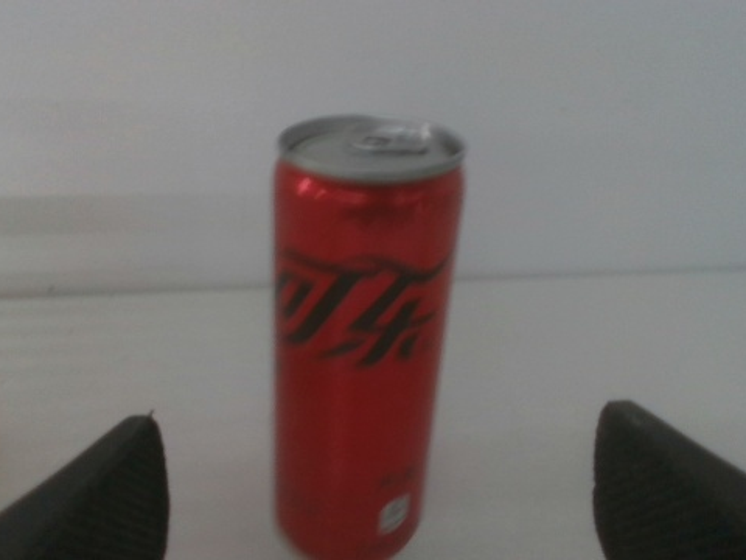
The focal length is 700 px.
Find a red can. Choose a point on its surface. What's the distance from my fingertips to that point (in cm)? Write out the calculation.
Where the fingertips would meet: at (385, 453), depth ≈ 11.9 cm
Red can: at (367, 189), depth ≈ 18.3 cm
Forward = object depth - fingertip depth = 18.3 - 11.9 = 6.4 cm
Right of the fingertips ≈ -0.3 cm
Down from the fingertips ≈ -5.3 cm
Straight-line distance = √(forward² + right² + down²) = √(6.4² + (-0.3)² + (-5.3)²) = 8.3 cm
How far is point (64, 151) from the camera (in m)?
0.38
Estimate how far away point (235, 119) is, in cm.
38.5
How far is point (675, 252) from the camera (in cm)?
47.6
